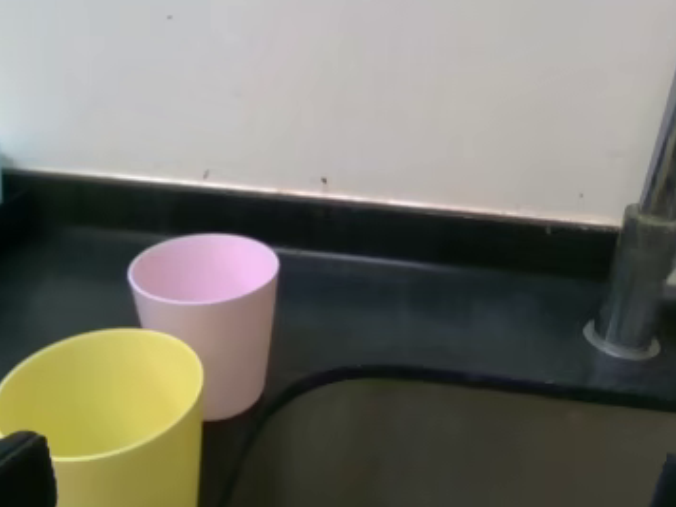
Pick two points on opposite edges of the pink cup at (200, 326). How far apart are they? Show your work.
True span ≈ 6.2 cm
Edges: (143, 326), (270, 326)
Apparent span = 270 - 143 = 127 px
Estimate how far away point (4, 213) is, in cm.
48.5
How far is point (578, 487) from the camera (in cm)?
34.5
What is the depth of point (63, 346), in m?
0.254
